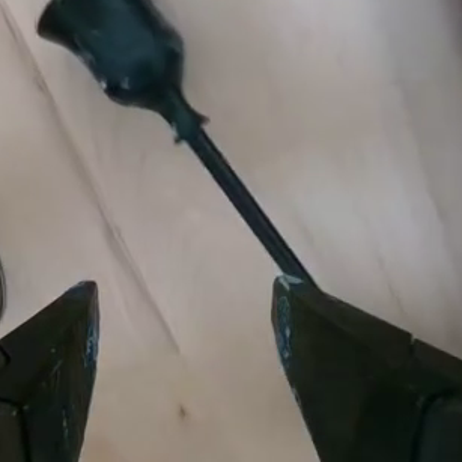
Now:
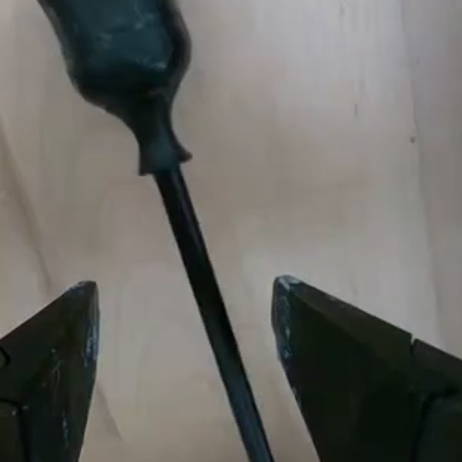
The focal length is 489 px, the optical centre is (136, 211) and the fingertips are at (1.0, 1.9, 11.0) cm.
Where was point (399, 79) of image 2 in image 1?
[373, 37]
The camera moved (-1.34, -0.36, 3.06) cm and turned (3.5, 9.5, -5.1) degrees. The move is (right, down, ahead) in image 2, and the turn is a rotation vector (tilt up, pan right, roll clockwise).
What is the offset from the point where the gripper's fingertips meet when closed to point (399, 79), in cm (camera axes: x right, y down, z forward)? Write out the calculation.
In image 1: (373, 37)
Lens distortion: small
With the camera's turn undone = (373, 37) rotated by (-3.5, -9.5, 5.1) degrees = (288, 96)
Disparity in x = 288 - 399 = -111 px
Pixels from centre = 288 - 136 = 152 px
Depth = (focal length * move right - pixels from centre * move ahead) / disparity = (489 * (-1.34) - 152 * 3.06) / (-111) = (-655.26 - 465.12) / (-111) = -1120.38 / (-111) = 10.1 cm
Right of the camera = (x - centre x) * depth / focal length = (399 - 136) * 10.1 / 489 = 5.4 cm
Down from the camera = (y - centre y) * depth / focal length = (79 - 211) * 10.1 / 489 = -2.7 cm
From the fingertips = (right, down, depth) - fingertips = (5.4, -2.7, 10.1) - (1.0, 1.9, 11.0) = (4.4, -4.6, -0.9) cm
Between the fingers? no
